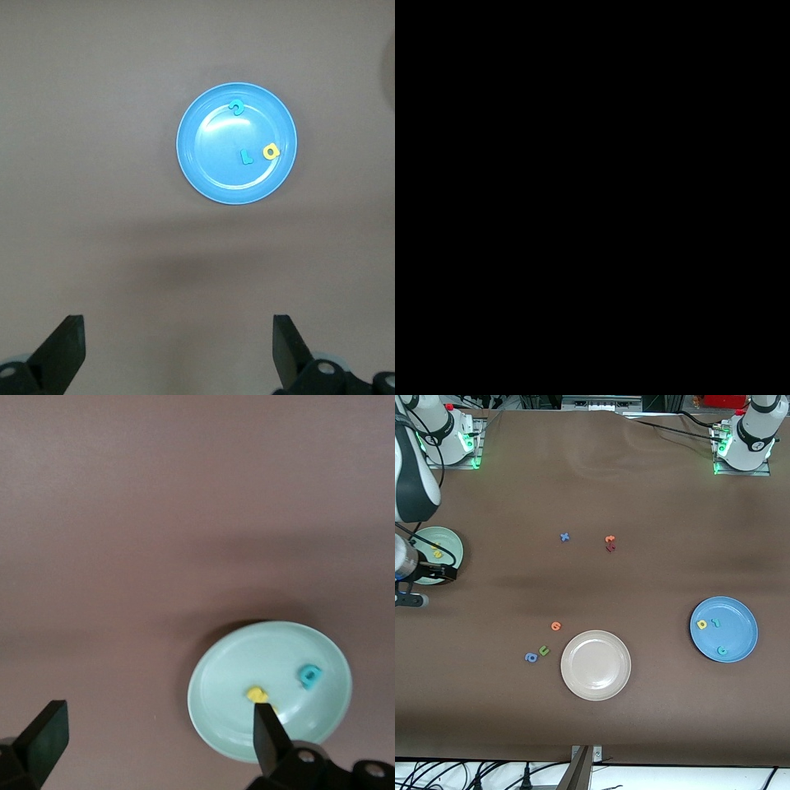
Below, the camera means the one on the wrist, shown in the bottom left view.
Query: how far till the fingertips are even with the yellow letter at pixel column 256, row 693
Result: The along-axis distance from the fingertips to the yellow letter at pixel column 256, row 693 works out to 0.226 meters.
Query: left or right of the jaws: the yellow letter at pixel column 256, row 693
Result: Horizontally, the yellow letter at pixel column 256, row 693 is offset from the gripper to the right.
